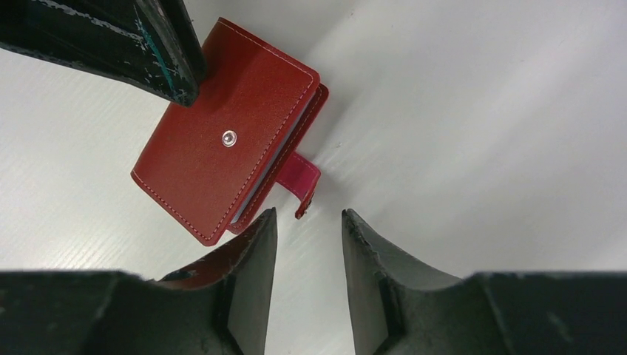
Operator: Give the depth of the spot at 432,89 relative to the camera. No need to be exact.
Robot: about 18 cm
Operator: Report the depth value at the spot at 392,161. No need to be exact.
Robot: about 19 cm
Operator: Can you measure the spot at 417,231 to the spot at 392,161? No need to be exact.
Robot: about 4 cm
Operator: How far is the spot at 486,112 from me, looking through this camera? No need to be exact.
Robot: about 18 cm
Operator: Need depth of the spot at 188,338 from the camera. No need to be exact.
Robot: about 5 cm
